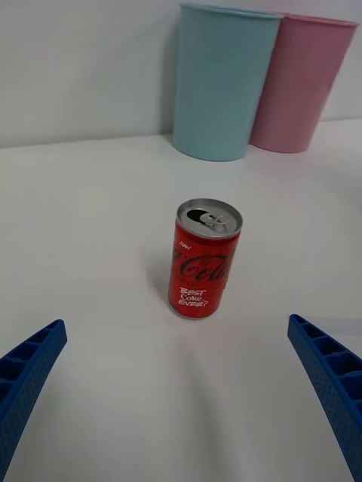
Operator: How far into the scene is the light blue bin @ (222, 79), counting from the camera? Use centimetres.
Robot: 46.7 cm
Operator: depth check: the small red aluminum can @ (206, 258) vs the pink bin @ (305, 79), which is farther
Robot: the pink bin
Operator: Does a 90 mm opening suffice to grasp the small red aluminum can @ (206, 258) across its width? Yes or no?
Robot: yes
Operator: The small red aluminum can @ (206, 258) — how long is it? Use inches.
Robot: 4.2 in
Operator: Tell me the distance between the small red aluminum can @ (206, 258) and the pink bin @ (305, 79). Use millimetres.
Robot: 475 mm
